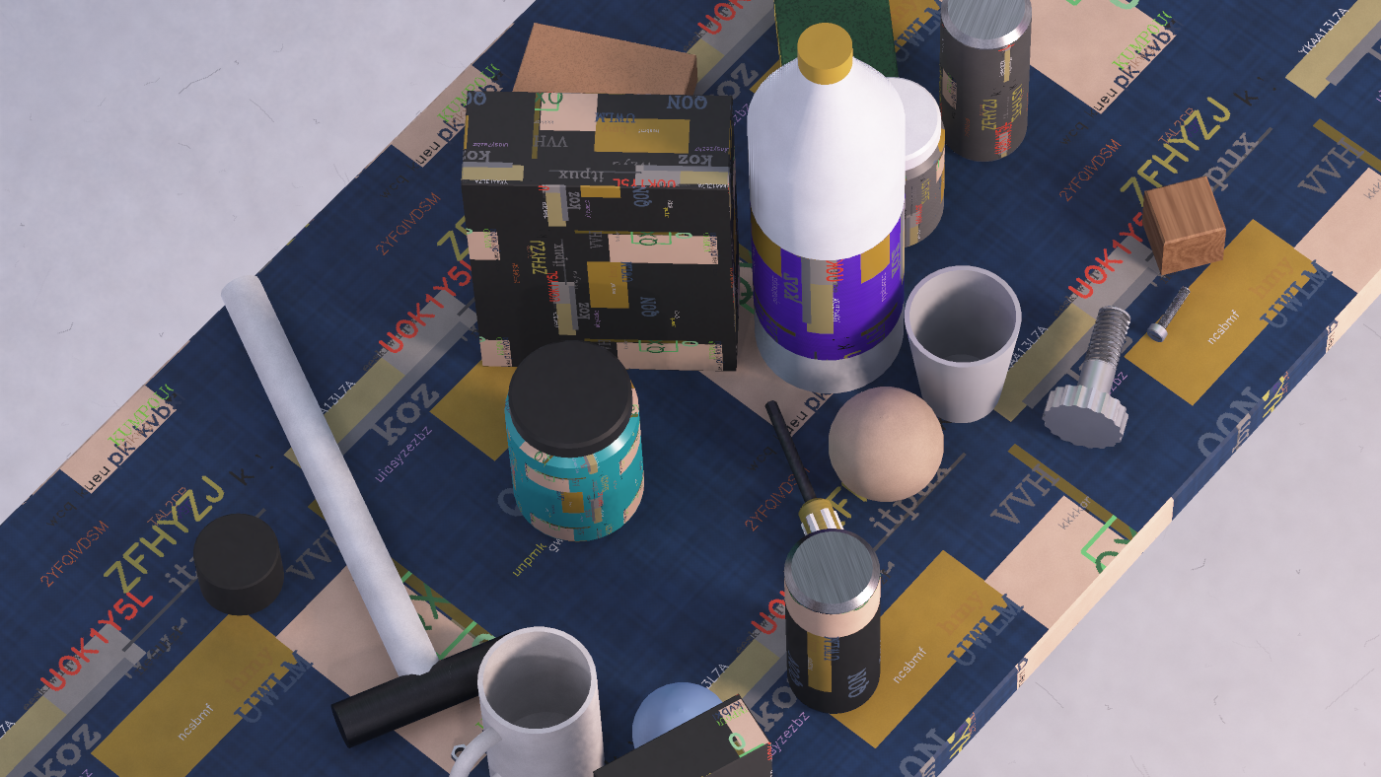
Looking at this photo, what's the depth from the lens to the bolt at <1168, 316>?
Measured from the camera, the bolt at <1168, 316> is 11.3 ft away.
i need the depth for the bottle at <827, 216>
In this image, the depth of the bottle at <827, 216> is roughly 10.7 ft.
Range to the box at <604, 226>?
In camera coordinates, the box at <604, 226> has a depth of 10.9 ft.
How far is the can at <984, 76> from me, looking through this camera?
Seen from the camera, the can at <984, 76> lies at a depth of 11.3 ft.
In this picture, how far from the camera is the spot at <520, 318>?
The spot at <520, 318> is at a depth of 11.2 ft.
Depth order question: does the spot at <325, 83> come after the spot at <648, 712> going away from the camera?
yes
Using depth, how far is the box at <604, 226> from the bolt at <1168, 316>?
The 3D distance between the box at <604, 226> and the bolt at <1168, 316> comes to 1.2 ft.
